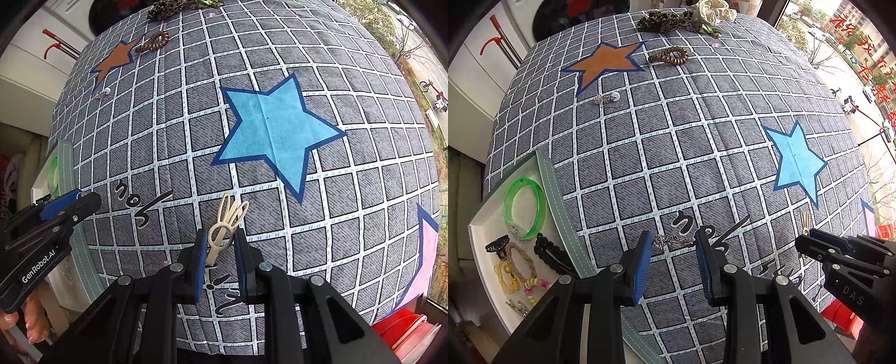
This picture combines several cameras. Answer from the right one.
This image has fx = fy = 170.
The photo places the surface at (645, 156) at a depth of 18.6 cm.
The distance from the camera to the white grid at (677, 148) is 19.0 cm.
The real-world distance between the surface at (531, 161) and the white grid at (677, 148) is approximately 17.7 cm.
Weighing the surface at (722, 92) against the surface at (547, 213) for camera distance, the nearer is the surface at (547, 213).
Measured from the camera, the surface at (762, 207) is 18.3 cm away.
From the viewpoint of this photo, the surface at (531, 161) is 15.1 cm away.
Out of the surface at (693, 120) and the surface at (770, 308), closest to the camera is the surface at (770, 308).
